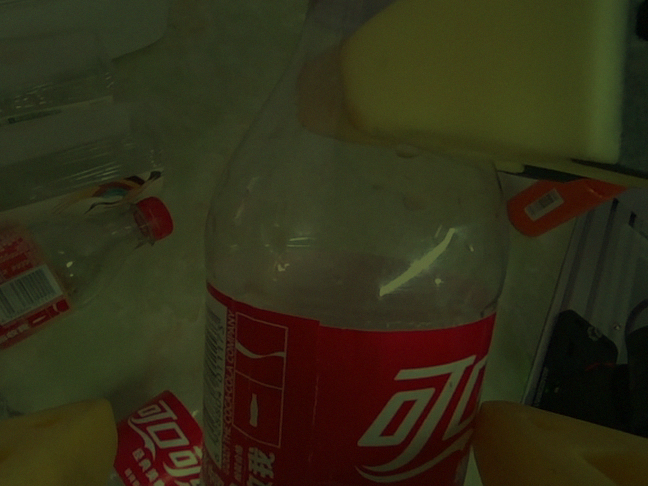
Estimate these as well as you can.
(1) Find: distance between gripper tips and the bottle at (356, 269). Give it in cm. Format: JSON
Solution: {"estimate_cm": 3.8}
